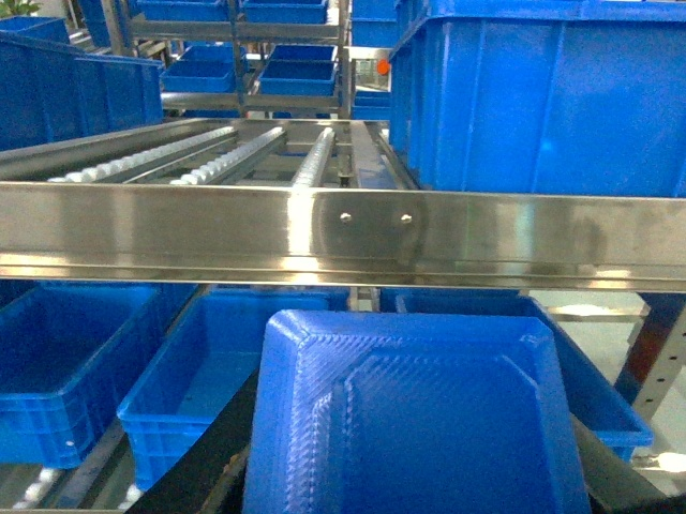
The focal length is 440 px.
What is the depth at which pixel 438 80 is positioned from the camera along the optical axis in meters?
0.376

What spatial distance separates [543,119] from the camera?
378 millimetres

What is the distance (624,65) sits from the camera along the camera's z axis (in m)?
0.359

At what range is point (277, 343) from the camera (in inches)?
2.61

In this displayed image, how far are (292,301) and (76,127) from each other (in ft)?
1.875

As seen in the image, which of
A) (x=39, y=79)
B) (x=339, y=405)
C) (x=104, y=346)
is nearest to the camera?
(x=339, y=405)

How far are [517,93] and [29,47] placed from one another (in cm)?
75.4

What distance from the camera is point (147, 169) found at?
69.8 centimetres

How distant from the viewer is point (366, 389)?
0.206 ft

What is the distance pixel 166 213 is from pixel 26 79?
490 millimetres

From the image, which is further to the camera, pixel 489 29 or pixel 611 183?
pixel 611 183

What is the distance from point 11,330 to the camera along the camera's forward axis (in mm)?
962

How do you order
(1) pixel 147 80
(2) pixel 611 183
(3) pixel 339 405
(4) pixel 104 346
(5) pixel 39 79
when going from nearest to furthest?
(3) pixel 339 405
(2) pixel 611 183
(5) pixel 39 79
(4) pixel 104 346
(1) pixel 147 80

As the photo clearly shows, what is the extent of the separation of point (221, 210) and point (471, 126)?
0.236m

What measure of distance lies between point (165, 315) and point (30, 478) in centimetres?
43.9

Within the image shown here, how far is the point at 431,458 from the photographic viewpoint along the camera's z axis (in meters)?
0.060

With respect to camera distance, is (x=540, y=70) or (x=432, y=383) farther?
(x=540, y=70)

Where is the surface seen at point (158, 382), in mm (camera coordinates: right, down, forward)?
(-362, 214, 798)

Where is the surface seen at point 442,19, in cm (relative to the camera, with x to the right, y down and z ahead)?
(7.3, -20.6, 35.6)

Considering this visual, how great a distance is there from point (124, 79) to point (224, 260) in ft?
2.783

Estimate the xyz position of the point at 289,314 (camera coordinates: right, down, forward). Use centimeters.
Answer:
(-1.1, 0.8, 7.4)

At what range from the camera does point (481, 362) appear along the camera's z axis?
2.52 inches

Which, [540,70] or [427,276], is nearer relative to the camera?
[540,70]
